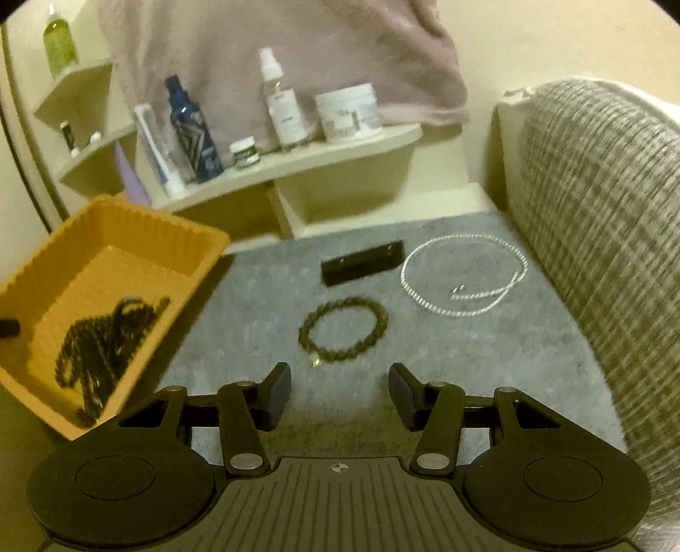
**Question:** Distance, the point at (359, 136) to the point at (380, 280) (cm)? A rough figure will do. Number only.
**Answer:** 15

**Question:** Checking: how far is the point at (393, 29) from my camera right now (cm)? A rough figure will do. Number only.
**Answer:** 25

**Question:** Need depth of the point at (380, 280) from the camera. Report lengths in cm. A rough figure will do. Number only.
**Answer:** 27

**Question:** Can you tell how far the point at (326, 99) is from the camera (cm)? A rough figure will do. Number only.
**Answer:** 28

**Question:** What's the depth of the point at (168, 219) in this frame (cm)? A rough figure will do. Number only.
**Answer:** 33

